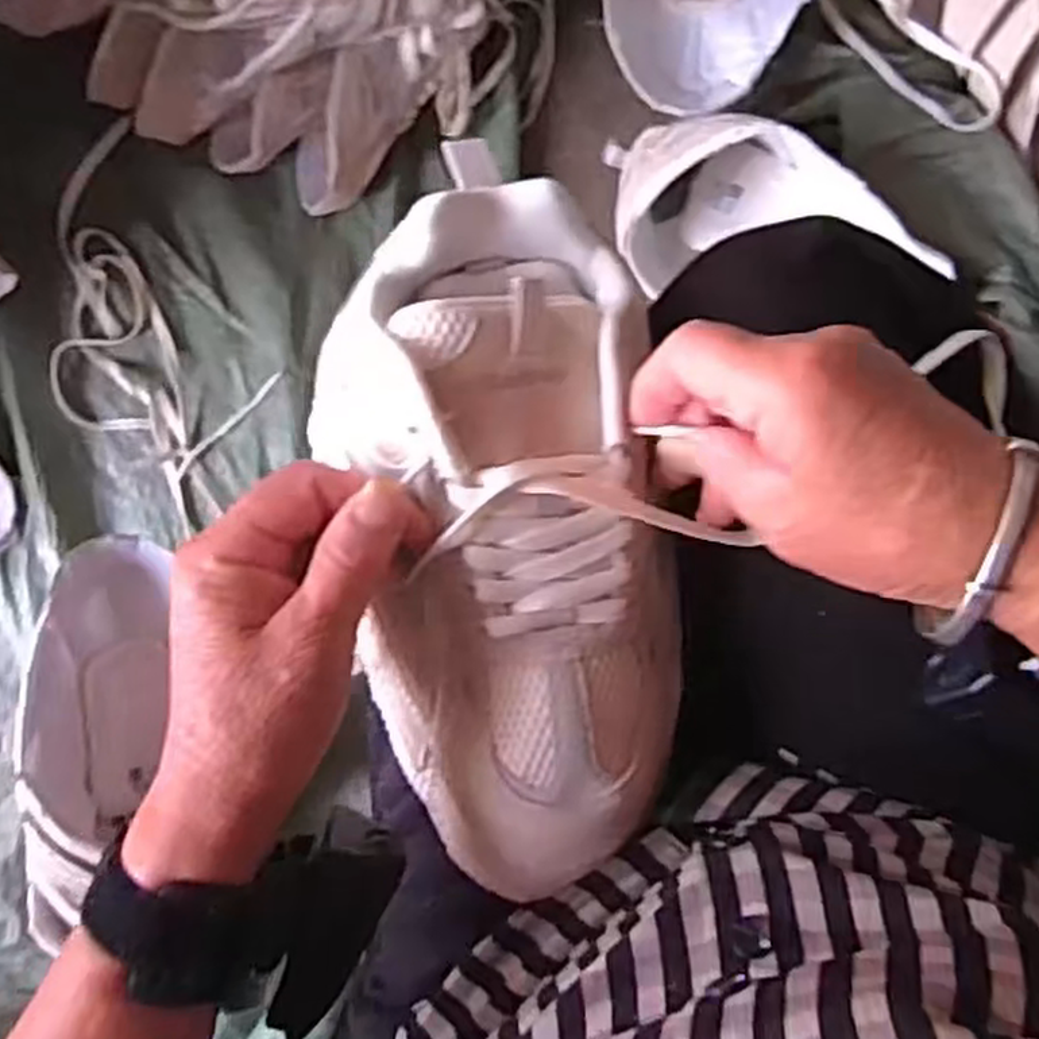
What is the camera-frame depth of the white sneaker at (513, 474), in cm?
35.2
